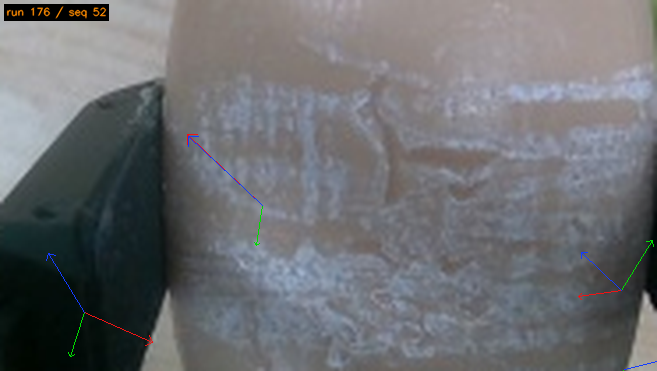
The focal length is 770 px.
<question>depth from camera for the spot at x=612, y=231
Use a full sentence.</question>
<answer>The camera sees the spot at x=612, y=231 at a depth of 8.2cm.</answer>
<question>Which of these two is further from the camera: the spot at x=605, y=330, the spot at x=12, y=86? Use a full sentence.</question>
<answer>In terms of distance to the camera, between the spot at x=605, y=330 and the spot at x=12, y=86 the larger belongs to the spot at x=12, y=86.</answer>
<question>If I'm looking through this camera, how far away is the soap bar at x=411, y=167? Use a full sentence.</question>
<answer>From the viewpoint of this photo, the soap bar at x=411, y=167 is 7.5cm away.</answer>
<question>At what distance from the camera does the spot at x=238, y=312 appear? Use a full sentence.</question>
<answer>By my estimate, the spot at x=238, y=312 is 8.6cm from the camera.</answer>
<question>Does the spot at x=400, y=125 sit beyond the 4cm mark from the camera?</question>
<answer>yes</answer>
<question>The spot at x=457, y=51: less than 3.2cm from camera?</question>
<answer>no</answer>
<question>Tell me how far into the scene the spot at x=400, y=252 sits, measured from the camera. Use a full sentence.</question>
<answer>From where the picture was taken, the spot at x=400, y=252 is about 7.9cm away.</answer>
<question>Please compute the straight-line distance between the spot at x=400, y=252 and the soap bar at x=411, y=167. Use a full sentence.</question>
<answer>As the crow flies, the spot at x=400, y=252 to the soap bar at x=411, y=167 is 0.9cm.</answer>
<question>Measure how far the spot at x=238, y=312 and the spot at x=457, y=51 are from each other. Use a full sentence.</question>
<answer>The distance of the spot at x=238, y=312 from the spot at x=457, y=51 is about 3.7cm.</answer>
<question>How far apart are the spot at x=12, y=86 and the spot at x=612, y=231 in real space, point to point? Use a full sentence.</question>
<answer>The straight-line distance between the spot at x=12, y=86 and the spot at x=612, y=231 is 14.1cm.</answer>
